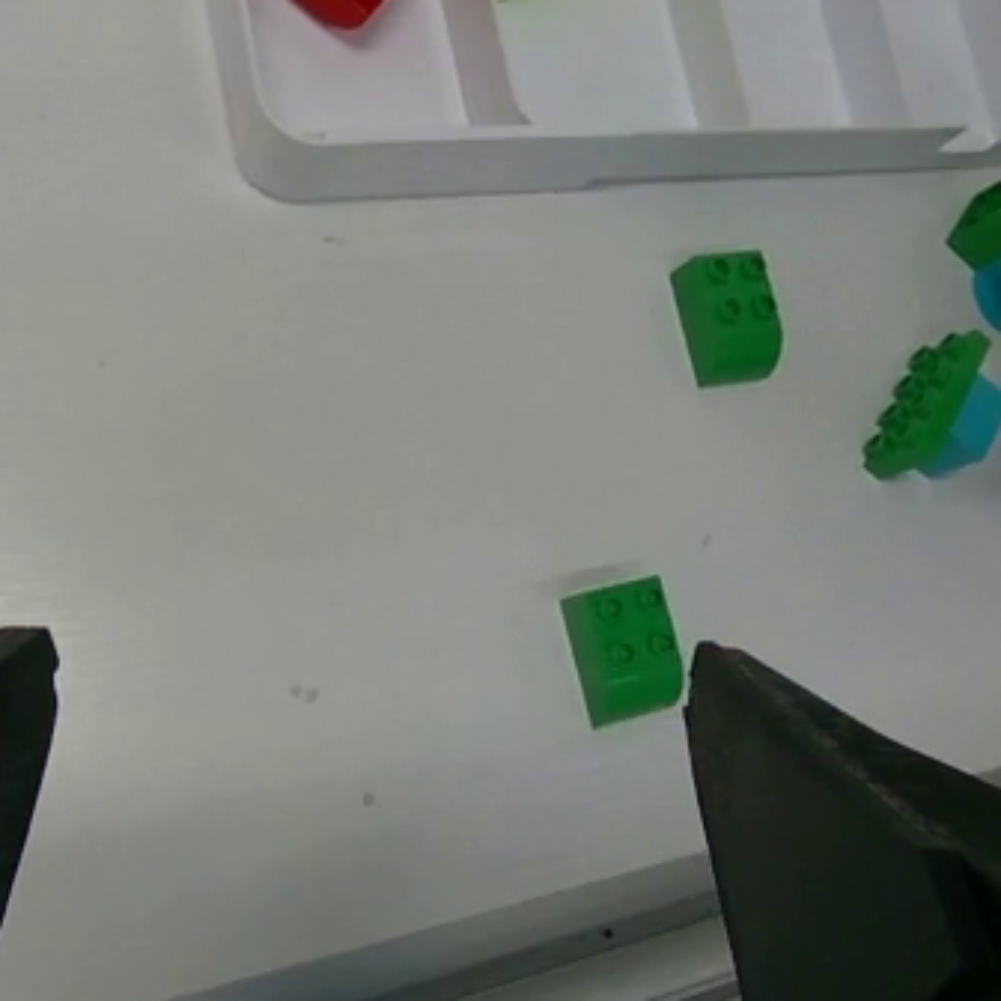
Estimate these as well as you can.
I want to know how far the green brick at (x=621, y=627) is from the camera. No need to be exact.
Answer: 41 cm
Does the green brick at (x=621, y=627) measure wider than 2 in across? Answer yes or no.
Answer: No
